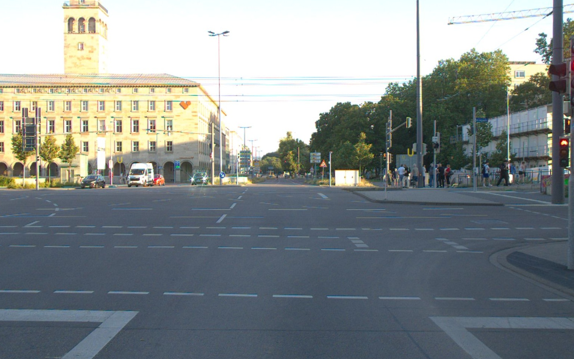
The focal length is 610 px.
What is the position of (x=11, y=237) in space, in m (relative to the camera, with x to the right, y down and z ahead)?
(-6.26, 1.25, 13.80)

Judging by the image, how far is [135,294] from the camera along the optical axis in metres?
7.57

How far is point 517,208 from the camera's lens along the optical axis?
2189cm

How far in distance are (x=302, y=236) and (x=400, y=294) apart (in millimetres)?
6611

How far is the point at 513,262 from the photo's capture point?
10724mm

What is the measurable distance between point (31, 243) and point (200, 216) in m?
7.43

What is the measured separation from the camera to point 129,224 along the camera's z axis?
17.2 metres

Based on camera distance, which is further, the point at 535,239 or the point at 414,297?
the point at 535,239

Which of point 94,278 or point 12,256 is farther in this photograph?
point 12,256

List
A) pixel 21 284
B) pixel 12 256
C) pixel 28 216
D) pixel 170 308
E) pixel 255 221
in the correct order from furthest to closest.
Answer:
1. pixel 28 216
2. pixel 255 221
3. pixel 12 256
4. pixel 21 284
5. pixel 170 308

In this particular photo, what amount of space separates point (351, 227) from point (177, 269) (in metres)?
7.70

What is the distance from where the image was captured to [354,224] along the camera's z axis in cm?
1746

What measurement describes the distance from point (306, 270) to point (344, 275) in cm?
72

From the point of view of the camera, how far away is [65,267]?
9.80 metres

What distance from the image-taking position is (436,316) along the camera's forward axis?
6809mm

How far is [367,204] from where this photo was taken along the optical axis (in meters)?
24.8

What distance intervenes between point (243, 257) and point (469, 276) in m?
3.96

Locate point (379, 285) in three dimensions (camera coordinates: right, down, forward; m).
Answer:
(1.31, 1.43, 8.58)

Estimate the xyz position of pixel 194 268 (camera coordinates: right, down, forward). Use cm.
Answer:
(-148, 135, 969)

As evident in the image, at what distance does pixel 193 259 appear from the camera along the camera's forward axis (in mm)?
10712

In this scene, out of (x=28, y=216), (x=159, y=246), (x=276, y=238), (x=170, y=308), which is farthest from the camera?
(x=28, y=216)

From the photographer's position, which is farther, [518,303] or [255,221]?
[255,221]

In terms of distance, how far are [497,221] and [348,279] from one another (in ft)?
33.3
